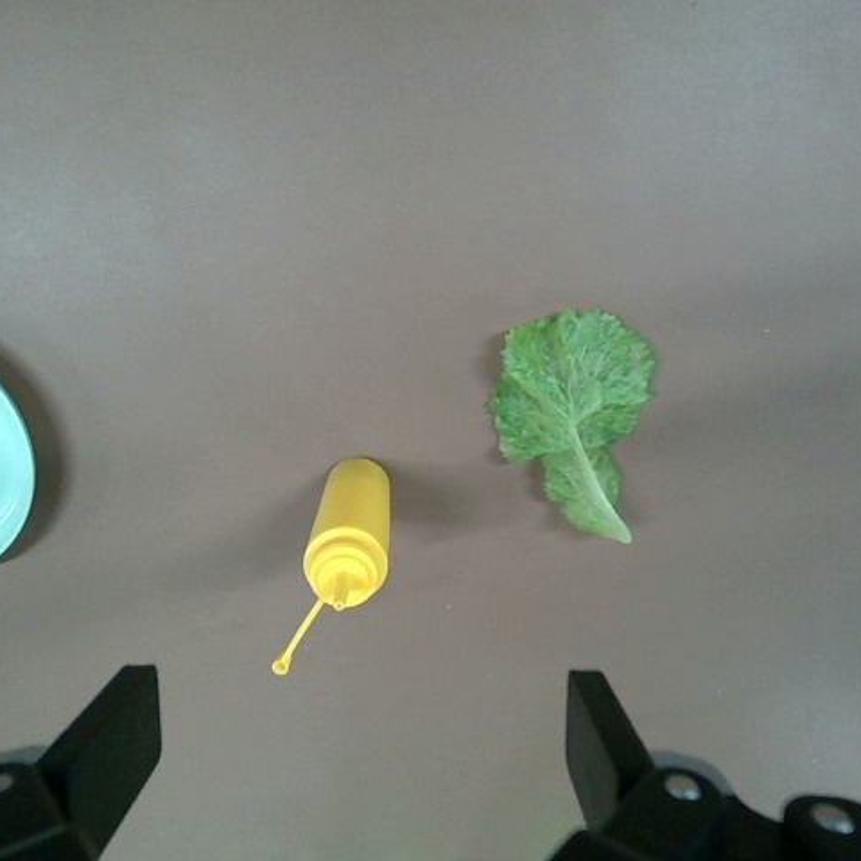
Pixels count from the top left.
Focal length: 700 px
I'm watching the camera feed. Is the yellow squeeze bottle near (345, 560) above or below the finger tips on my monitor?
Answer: above
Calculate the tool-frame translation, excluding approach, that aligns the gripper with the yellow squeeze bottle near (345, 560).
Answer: left: 1.0 inches, then down: 1.4 inches
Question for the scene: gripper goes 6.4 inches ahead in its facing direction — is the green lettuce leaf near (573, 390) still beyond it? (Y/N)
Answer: Y
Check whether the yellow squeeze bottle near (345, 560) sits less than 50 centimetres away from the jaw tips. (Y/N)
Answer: Y
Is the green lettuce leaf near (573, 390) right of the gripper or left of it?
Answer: right
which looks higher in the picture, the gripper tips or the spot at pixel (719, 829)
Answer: the gripper tips
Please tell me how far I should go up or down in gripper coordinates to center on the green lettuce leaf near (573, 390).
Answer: up: 2.1 inches
